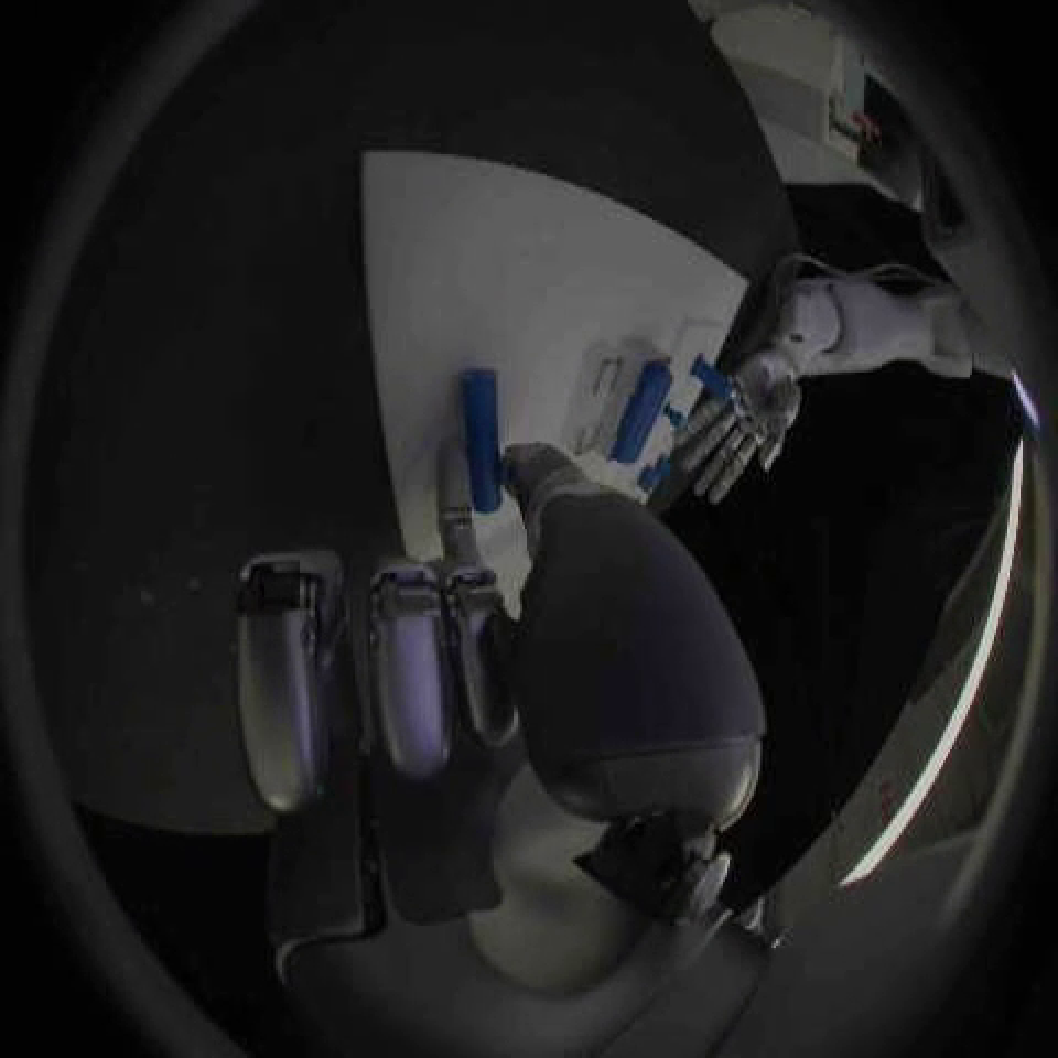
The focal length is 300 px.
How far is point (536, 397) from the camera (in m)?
0.15
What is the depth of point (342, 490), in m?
0.12
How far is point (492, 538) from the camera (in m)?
0.20
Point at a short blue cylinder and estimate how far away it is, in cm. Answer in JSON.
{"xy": [477, 411], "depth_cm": 11.5}
